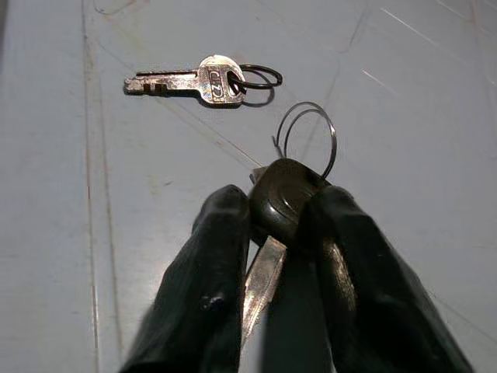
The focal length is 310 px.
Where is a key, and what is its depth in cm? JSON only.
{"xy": [210, 81], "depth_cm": 13.2}
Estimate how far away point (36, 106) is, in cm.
10.8
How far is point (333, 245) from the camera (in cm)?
7.2
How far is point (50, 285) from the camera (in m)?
0.084
